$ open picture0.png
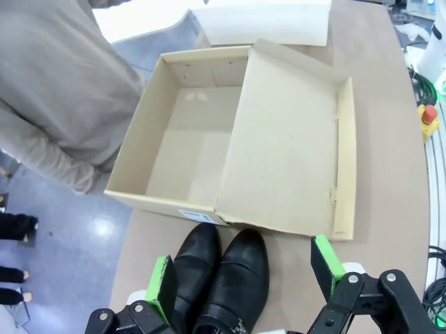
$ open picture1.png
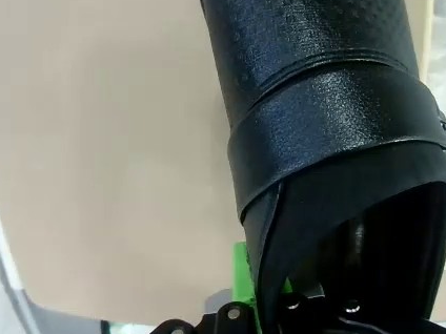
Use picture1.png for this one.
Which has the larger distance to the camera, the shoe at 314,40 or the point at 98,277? Ranking the shoe at 314,40 and the point at 98,277 by depth, the farther comes out as the point at 98,277.
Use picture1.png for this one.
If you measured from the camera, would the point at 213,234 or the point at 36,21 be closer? For the point at 213,234 versus the point at 36,21, closer to the camera is the point at 36,21.
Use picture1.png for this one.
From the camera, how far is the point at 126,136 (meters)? The depth of the point at 126,136 is 0.409 m.
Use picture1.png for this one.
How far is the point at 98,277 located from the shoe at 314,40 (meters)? The segment joining the point at 98,277 and the shoe at 314,40 has a length of 0.499 m.
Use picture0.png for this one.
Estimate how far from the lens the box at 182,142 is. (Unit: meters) The box at 182,142 appears at a camera distance of 0.557 m.
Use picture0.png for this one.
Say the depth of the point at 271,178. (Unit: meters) From where the picture was taken, the point at 271,178 is about 0.376 m away.
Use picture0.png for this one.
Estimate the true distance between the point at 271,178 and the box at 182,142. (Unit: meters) The point at 271,178 and the box at 182,142 are 0.254 m apart.
